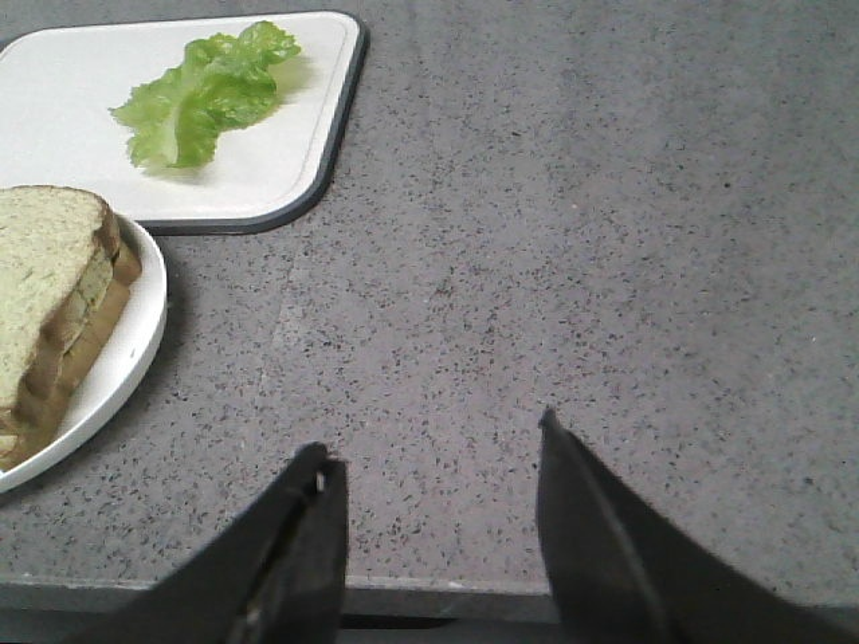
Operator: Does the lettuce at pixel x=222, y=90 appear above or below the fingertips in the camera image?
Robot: above
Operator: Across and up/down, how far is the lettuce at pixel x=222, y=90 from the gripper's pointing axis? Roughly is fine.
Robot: 14 cm left / 5 cm up
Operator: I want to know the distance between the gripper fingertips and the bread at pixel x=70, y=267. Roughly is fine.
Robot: 27 cm
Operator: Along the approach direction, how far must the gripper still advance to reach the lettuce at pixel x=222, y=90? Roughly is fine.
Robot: 37 cm
